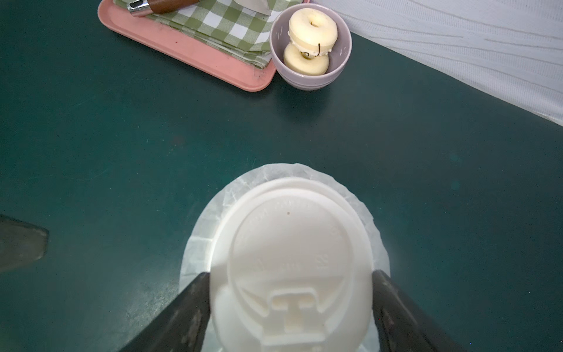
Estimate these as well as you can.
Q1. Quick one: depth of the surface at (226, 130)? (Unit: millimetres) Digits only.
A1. 314

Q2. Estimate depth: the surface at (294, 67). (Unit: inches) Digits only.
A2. 11.7

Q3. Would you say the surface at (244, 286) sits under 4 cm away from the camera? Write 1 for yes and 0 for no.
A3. 0

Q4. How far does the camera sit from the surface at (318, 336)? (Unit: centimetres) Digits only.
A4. 8.3

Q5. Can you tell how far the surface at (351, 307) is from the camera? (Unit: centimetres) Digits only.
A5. 9.0

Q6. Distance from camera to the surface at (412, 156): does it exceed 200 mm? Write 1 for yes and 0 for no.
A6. 1

